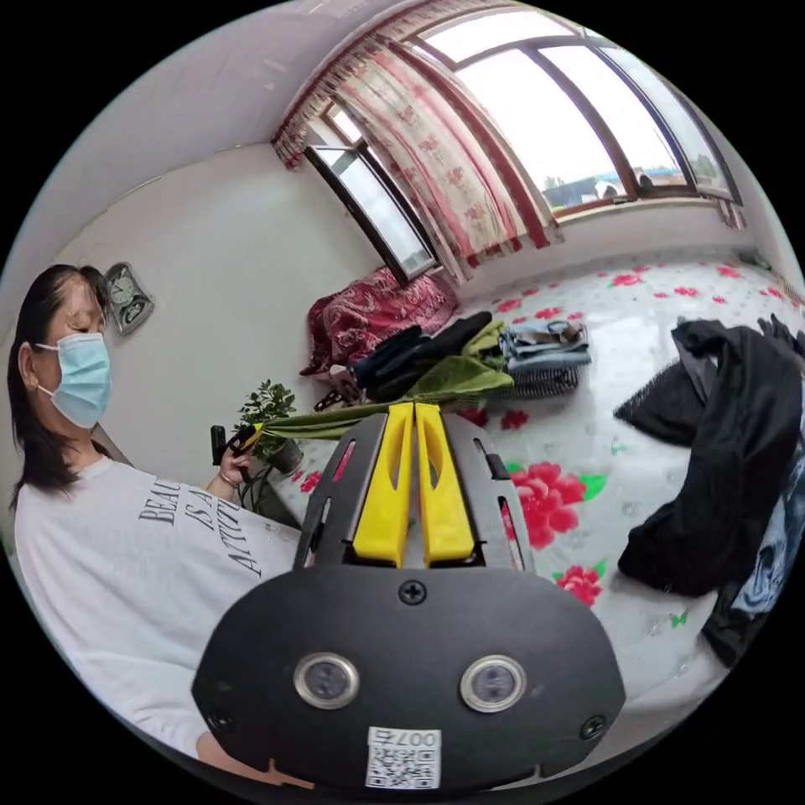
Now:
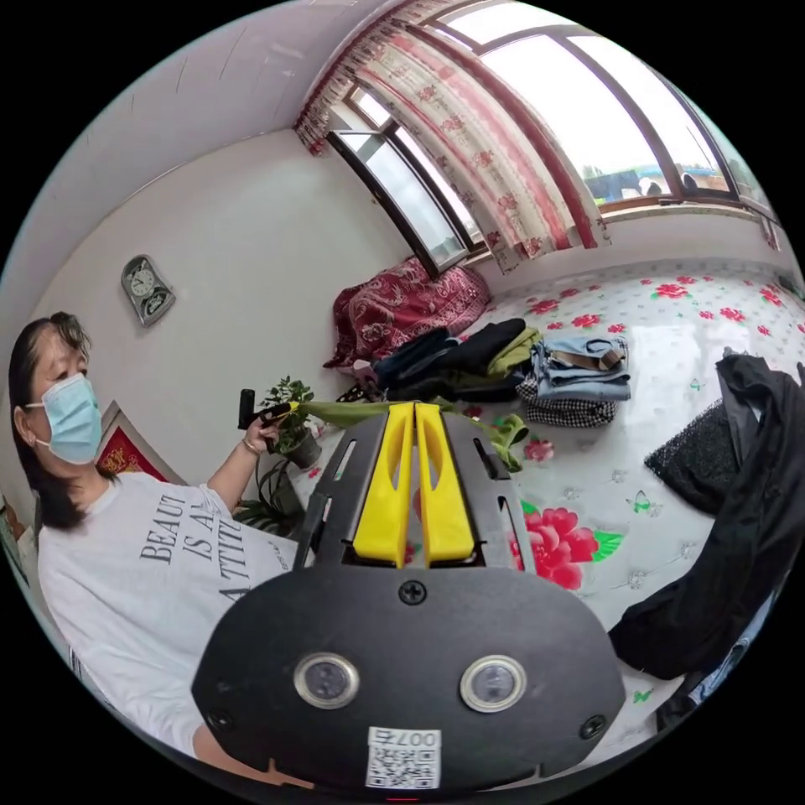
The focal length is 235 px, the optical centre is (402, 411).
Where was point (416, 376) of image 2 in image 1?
[393, 372]
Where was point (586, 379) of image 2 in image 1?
[550, 351]
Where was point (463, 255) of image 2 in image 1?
[430, 264]
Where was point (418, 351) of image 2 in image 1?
[393, 349]
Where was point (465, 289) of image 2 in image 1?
[433, 296]
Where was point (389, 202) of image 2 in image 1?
[361, 215]
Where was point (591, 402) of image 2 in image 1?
[556, 370]
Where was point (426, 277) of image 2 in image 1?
[396, 286]
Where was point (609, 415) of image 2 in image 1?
[574, 381]
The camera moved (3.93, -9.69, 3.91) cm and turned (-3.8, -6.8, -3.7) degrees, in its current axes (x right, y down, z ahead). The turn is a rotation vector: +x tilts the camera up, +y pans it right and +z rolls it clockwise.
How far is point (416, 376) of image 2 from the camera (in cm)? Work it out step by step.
Match in image 1: (393, 372)
Lens distortion: small
Without the rotation = (393, 372) rotated by (3.8, 6.8, 3.7) degrees = (424, 356)
Shift in y = 356 - 376 = -20 px
Pixels from centre = 356 - 411 = -55 px
Depth = (focal length * move down - pixels from centre * move ahead) / shift = (235 * (-9.69) - (-55) * 3.91) / (-20) = (-2277.15 - (-215.05)) / (-20) = -2062.1 / (-20) = 103.1 cm
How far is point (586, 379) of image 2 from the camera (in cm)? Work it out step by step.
Match in image 1: (550, 351)
Lens distortion: too large to triangulate
Estimated depth ~ 46.8 cm
